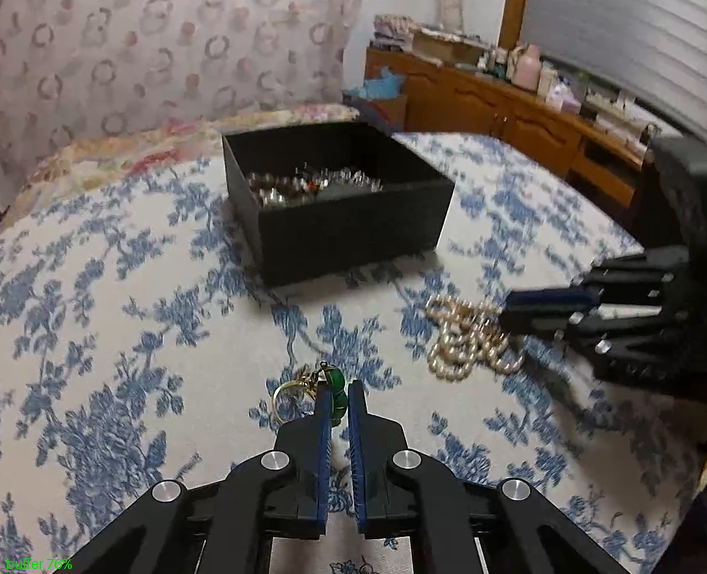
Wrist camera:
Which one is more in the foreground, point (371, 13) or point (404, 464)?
Point (404, 464)

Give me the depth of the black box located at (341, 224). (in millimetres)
~197 mm

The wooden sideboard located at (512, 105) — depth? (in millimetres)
~1269 mm

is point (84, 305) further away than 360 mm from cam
No

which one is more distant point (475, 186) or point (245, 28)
Point (245, 28)

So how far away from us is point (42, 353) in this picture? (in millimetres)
~149 mm

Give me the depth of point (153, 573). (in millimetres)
~37 mm

